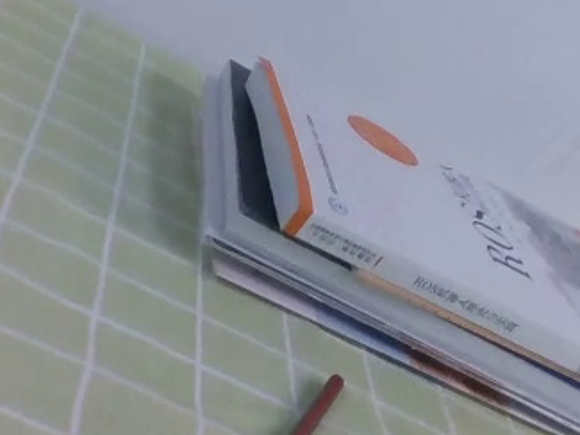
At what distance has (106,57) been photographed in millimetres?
683

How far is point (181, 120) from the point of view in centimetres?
66.7

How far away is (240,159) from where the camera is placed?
55.0cm

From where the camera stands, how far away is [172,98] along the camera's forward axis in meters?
0.69

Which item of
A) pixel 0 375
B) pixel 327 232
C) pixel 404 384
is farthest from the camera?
pixel 404 384

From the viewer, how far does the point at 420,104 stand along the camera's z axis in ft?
2.61

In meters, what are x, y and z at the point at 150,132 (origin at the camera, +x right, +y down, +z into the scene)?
(-0.080, -0.049, 0.622)

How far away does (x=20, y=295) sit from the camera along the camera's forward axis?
41.2 centimetres

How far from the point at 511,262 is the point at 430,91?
0.768 ft

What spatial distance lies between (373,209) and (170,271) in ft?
0.36

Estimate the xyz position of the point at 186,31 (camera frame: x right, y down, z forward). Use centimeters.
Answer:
(-7.3, -13.2, 76.3)

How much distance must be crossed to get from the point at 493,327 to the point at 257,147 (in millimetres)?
154

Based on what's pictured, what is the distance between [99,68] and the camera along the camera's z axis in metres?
0.66

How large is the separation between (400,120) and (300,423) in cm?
40.3

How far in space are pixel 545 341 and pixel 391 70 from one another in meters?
0.29

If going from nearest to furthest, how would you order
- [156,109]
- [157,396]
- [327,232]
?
[157,396] < [327,232] < [156,109]

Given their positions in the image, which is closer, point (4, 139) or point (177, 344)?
point (177, 344)

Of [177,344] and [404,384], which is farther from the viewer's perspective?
[404,384]

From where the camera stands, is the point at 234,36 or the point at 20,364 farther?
the point at 234,36

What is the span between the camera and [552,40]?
0.77 m

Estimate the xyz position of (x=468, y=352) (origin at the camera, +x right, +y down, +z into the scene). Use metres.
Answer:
(0.090, 0.068, 0.548)

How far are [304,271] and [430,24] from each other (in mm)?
312

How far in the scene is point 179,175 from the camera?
0.59 metres
